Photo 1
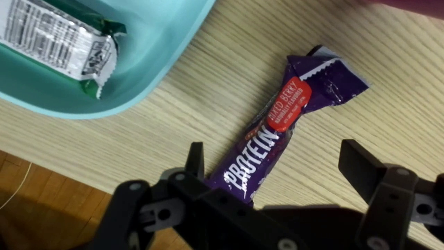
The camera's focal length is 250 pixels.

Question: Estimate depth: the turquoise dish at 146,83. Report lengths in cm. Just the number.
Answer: 15

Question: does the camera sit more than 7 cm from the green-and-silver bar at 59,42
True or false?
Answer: true

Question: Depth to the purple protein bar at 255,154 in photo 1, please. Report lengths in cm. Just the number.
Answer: 18

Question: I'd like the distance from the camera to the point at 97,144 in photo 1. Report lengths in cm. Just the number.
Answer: 20

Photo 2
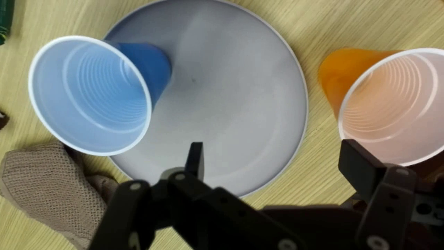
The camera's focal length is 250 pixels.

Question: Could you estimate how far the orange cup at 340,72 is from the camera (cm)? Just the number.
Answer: 22

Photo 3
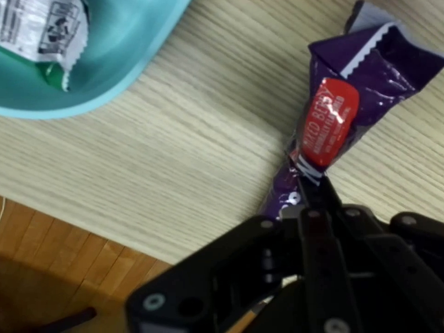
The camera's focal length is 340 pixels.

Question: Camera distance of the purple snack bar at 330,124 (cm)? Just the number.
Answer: 13

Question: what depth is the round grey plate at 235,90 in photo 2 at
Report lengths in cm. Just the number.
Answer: 30

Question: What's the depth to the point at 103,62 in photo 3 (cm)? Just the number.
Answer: 16

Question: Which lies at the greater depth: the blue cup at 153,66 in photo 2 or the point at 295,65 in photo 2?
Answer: point at 295,65 in photo 2

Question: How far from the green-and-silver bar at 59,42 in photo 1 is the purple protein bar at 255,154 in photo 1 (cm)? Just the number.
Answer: 13

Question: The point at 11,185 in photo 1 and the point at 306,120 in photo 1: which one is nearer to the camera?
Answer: point at 306,120 in photo 1

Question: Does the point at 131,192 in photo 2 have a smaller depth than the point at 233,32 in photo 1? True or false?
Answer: true

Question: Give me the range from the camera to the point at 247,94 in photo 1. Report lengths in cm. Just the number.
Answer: 19

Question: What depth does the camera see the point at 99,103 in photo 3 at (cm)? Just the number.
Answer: 15

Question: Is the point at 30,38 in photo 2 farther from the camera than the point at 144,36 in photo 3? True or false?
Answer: true

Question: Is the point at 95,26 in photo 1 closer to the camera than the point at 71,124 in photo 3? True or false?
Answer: true

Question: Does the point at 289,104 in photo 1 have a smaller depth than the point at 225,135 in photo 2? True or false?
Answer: true

